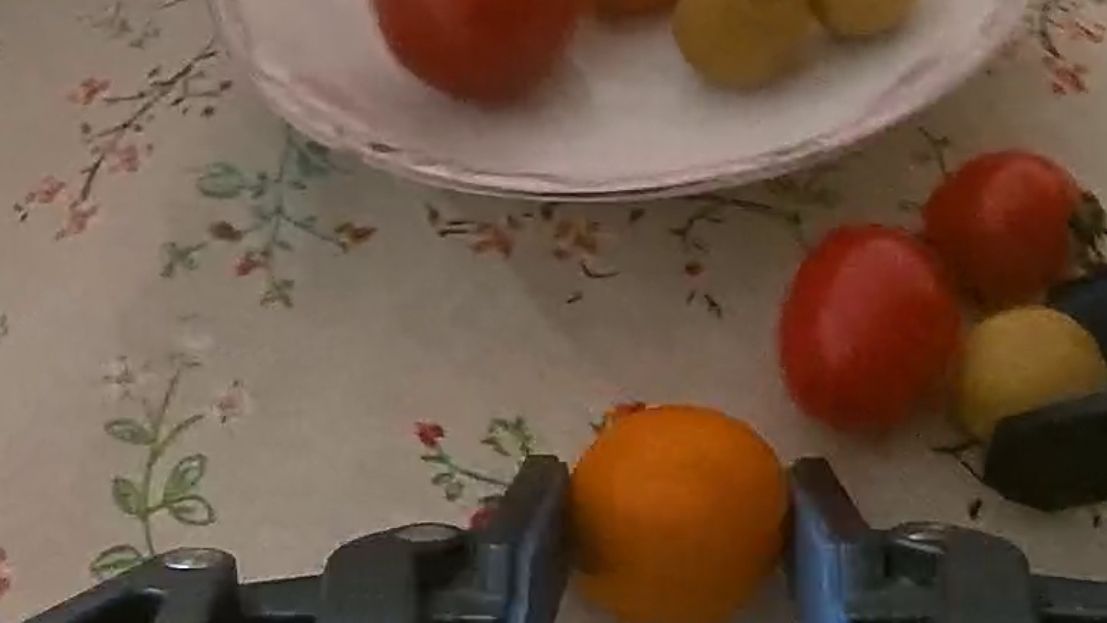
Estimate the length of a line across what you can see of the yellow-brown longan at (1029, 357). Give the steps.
Actual size: about 2.4 cm
Opposite edges: (955, 392), (1086, 331)
Size in pixels = sqrt((1086 - 955)^2 + (392 - 331)^2) = 145 px
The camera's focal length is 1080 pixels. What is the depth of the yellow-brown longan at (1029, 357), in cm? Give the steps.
Distance = focal length * actual size / size in pixels = 1080 * 2.4 / 145 = 17.9 cm
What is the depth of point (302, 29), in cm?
21.5
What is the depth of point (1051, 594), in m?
0.100
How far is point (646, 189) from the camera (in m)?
0.168
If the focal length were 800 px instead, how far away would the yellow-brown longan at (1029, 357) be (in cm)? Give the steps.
Distance = focal length * actual size / size in pixels = 800 * 2.4 / 145 = 13.2 cm
